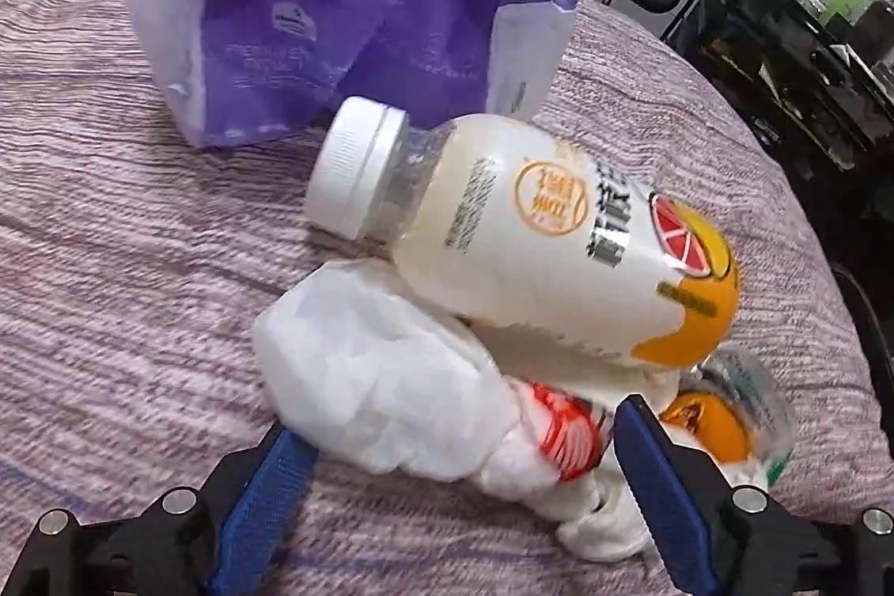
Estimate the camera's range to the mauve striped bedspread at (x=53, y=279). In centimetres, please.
Estimated at 10.9 cm.
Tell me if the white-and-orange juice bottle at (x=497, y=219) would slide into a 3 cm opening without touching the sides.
no
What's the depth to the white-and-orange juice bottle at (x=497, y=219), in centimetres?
11.9 cm or so.
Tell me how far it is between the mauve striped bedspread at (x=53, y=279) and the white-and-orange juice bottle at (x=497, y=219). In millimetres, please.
Close to 136 mm.
